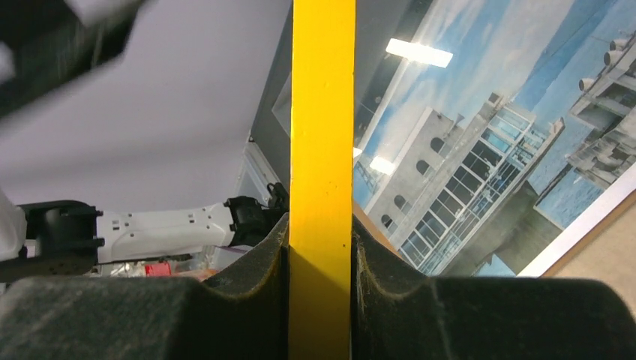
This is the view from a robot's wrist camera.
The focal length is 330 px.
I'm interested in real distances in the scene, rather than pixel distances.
direct distance the spot at <117, 226>–the spot at <165, 71>:
345 mm
estimated depth of the spot at <165, 71>:
653 mm
the spot at <346, 150> distance from viewpoint:
107 mm
depth to the spot at <131, 68>:
622 mm
depth of the spot at <285, 76>:
629 mm
